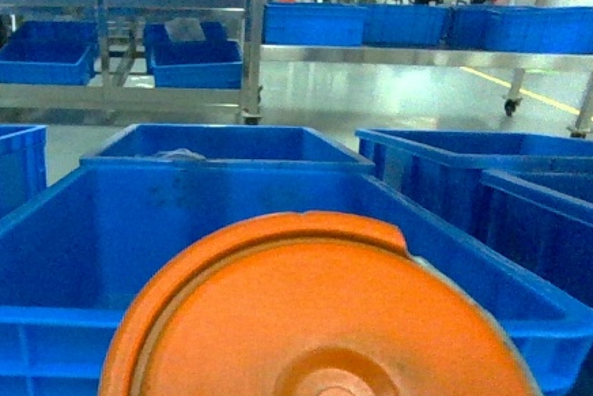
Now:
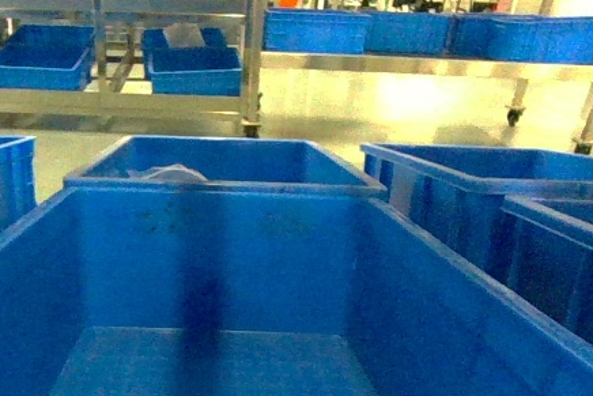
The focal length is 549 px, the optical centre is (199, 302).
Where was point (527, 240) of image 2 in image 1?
[502, 208]
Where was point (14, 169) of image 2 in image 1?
[28, 156]
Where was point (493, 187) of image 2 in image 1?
[472, 162]
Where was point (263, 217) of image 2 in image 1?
[262, 190]
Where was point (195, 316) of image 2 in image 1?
hidden
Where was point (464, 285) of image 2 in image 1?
[434, 233]
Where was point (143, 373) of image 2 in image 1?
hidden
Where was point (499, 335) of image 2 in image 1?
[459, 270]
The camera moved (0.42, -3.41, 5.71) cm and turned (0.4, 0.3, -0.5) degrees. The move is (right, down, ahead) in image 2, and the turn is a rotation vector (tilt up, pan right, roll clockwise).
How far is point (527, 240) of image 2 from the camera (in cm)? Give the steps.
Match in image 1: (502, 208)
Lens distortion: small
Corrected for the turn = (502, 208) rotated by (-0.4, -0.3, 0.5) degrees = (499, 215)
Shift in x = 499 - 527 = -28 px
Pixels from centre = 499 - 199 = 300 px
Depth = (focal length × move right - pixels from centre × move ahead) / shift = (549 × 0.42 - 300 × 5.71) / (-28) = (230.58 - 1713) / (-28) = -1482.42 / (-28) = 52.9 cm
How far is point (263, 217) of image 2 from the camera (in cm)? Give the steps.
Match in image 1: (262, 190)
Lens distortion: small
Corrected for the turn = (262, 190) rotated by (-0.4, -0.3, 0.5) degrees = (260, 195)
Shift in y = 195 - 217 = -22 px
Pixels from centre = 195 - 302 = -107 px
Depth = (focal length × move down - pixels from centre × move ahead) / shift = (549 × (-3.41) - (-107) × 5.71) / (-22) = (-1872.09 - (-610.97)) / (-22) = -1261.12 / (-22) = 57.3 cm
